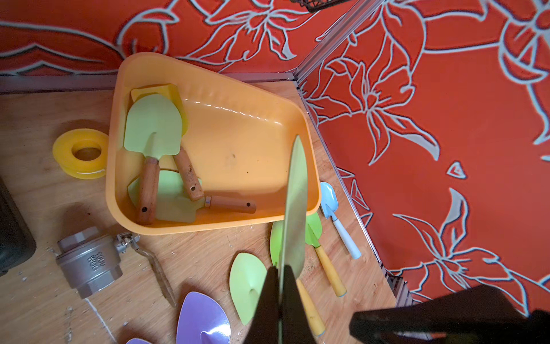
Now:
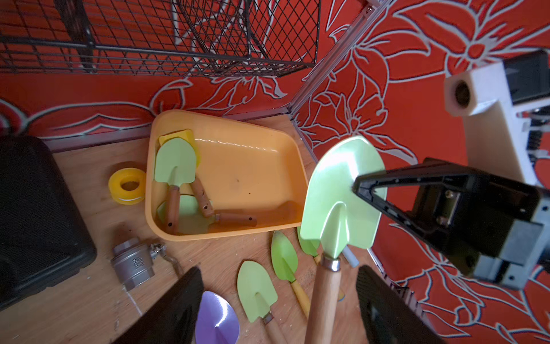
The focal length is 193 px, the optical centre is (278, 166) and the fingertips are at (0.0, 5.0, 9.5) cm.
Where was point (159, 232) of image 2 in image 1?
[127, 222]
